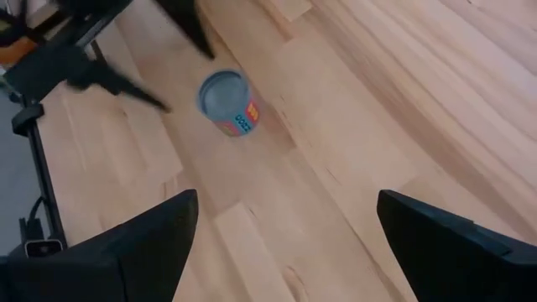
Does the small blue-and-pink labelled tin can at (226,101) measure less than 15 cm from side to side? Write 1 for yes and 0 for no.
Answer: 1
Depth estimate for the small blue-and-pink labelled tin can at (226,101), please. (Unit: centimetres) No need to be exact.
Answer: It's about 31 cm away.
